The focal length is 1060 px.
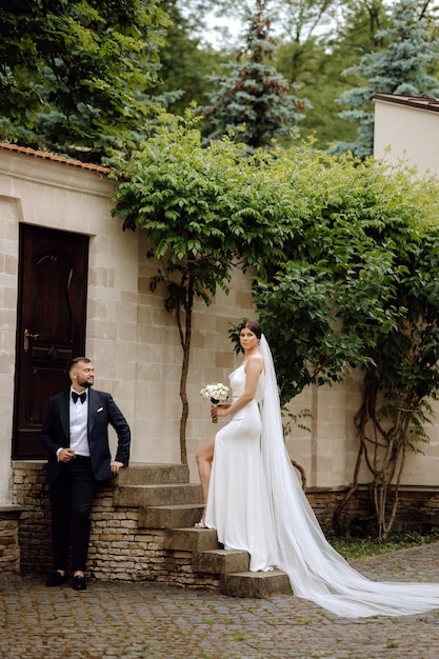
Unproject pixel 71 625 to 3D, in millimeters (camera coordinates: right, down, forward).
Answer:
(-1022, 2040, 7328)

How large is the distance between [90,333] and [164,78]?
1581 centimetres

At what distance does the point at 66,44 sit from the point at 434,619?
297 inches

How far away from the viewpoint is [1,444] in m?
9.82

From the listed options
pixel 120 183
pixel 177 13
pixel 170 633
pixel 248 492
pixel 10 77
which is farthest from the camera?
pixel 177 13

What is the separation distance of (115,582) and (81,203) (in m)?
3.81

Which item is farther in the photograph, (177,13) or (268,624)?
(177,13)

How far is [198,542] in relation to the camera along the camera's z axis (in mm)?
9070

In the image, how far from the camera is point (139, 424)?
36.9 ft

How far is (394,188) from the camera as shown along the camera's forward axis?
12695mm

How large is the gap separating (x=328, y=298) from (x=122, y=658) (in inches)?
259

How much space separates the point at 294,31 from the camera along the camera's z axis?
3012cm

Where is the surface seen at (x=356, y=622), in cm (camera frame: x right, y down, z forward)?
(99, 212, 768)

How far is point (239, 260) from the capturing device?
12477mm

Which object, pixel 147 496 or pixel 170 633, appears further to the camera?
pixel 147 496

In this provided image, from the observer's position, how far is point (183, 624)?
24.4ft

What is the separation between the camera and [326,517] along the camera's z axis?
13461mm

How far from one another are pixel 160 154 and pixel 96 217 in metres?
1.00

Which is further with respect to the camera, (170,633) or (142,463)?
(142,463)

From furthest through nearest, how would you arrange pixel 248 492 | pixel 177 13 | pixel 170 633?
pixel 177 13
pixel 248 492
pixel 170 633

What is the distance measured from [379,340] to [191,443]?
275 cm

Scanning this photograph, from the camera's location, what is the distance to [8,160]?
992 cm

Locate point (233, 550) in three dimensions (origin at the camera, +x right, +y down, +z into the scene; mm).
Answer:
(117, 1886, 9102)
